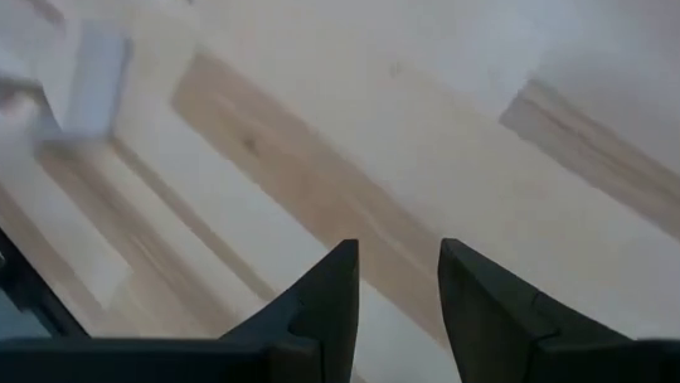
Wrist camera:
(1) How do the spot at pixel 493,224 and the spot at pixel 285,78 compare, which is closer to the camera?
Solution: the spot at pixel 493,224
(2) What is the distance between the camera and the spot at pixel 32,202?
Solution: approximately 27.7 centimeters
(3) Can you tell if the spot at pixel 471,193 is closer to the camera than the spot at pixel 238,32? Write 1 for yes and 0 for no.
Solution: 1
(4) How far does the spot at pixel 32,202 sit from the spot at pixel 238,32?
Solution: approximately 18.4 centimeters
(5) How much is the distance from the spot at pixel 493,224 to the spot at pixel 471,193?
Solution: approximately 1.6 centimeters
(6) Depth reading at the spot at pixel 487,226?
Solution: approximately 17.5 centimeters
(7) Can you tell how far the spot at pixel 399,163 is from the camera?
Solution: approximately 18.9 centimeters
